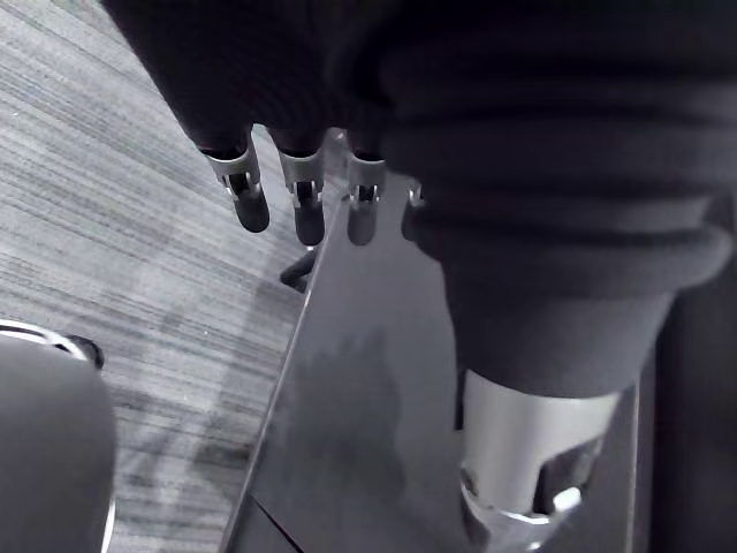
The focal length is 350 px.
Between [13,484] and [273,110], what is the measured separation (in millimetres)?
126

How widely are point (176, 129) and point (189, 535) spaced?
0.632 metres

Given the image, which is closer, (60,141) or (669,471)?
(669,471)

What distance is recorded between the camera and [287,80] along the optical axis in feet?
0.217

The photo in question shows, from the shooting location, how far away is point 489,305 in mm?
55

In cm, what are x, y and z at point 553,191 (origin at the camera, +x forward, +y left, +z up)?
(4.5, -2.3, 1.2)

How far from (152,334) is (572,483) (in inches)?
23.19

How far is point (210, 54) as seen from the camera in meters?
0.065

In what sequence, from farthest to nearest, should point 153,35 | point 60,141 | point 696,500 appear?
point 60,141
point 696,500
point 153,35

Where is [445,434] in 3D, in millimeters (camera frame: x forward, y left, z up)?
(200, -39, -85)

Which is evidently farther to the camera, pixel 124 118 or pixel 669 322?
pixel 124 118

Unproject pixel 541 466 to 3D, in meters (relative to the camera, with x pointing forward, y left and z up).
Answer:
(0.065, -0.031, -0.033)

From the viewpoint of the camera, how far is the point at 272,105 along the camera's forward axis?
75 mm

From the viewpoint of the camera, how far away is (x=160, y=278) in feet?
1.760

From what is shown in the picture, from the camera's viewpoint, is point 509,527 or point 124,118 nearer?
point 509,527

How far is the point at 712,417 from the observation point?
109 mm

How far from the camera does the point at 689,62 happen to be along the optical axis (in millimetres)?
38

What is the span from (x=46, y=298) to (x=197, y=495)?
1.149 ft

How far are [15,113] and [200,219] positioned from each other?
0.260m

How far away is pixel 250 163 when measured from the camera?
0.452ft

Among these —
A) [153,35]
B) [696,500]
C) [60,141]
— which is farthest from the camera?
[60,141]

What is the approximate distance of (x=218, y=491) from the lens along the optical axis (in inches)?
21.48

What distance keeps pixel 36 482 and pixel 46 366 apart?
39 millimetres
